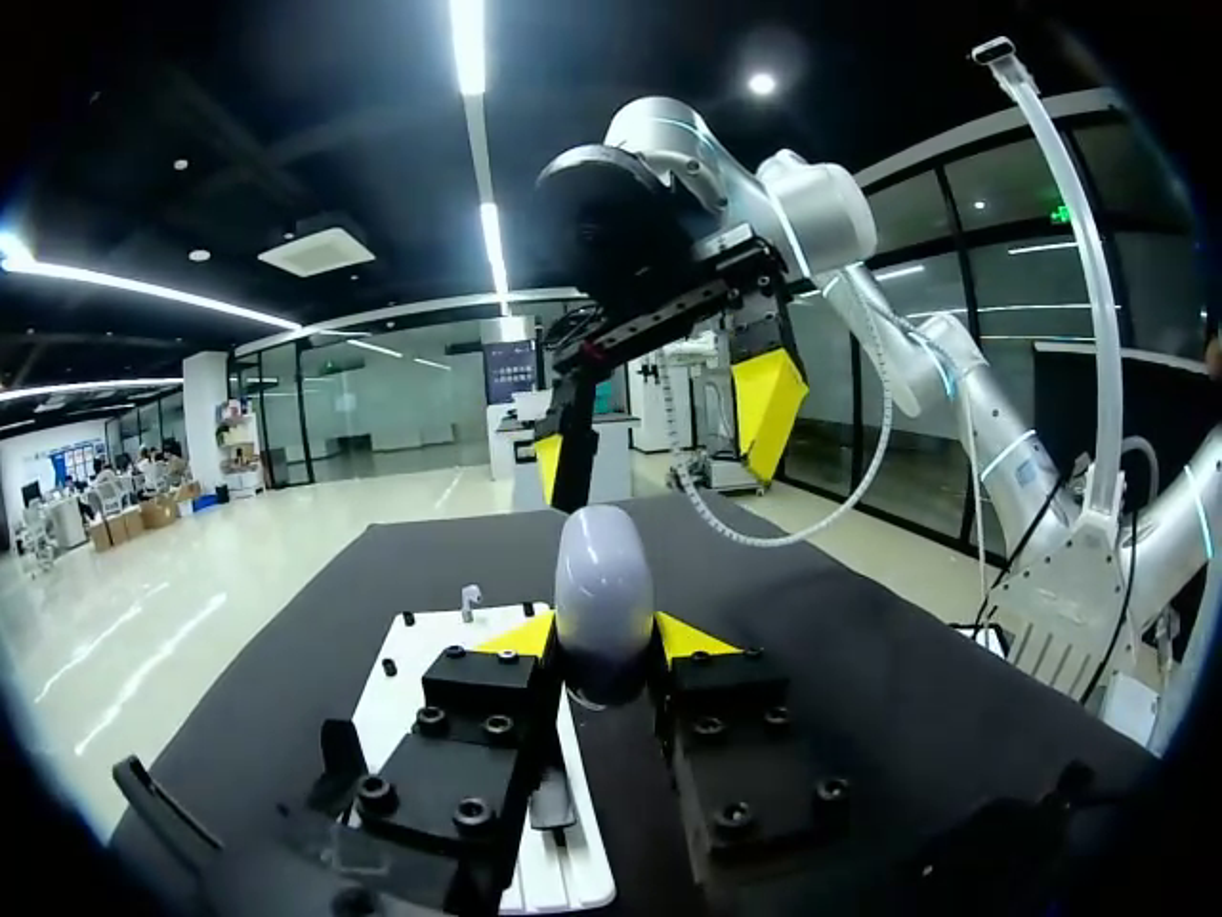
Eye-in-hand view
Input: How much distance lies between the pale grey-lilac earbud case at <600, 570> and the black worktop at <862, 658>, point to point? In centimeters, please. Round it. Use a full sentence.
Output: The pale grey-lilac earbud case at <600, 570> and the black worktop at <862, 658> sit about 28 centimeters from each other.
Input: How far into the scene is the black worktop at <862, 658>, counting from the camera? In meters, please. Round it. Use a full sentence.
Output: Seen from the camera, the black worktop at <862, 658> lies at a depth of 0.24 meters.
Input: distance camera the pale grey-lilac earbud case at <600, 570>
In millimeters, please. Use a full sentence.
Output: The pale grey-lilac earbud case at <600, 570> is at a depth of 92 millimeters.
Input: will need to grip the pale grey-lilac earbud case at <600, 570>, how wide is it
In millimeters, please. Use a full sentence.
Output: The true width of the pale grey-lilac earbud case at <600, 570> is 25 millimeters.
